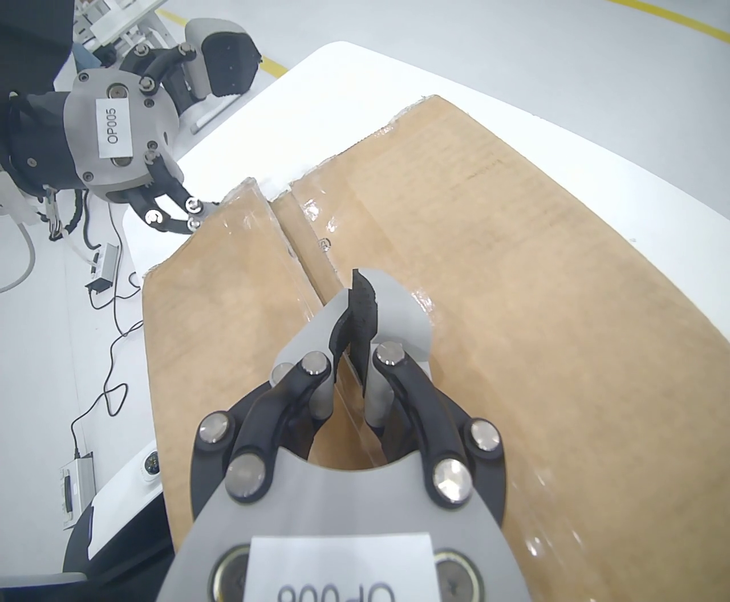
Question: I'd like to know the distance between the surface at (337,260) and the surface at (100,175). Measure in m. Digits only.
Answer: 0.143

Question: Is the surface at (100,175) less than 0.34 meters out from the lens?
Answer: Yes.

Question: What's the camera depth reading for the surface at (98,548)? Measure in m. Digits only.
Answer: 0.566

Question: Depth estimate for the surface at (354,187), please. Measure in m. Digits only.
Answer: 0.162

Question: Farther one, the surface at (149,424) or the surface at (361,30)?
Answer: surface at (361,30)

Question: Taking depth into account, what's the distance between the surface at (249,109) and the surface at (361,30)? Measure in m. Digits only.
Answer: 1.682

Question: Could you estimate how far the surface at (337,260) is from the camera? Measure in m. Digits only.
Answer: 0.146

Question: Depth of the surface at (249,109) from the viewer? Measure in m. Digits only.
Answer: 0.544

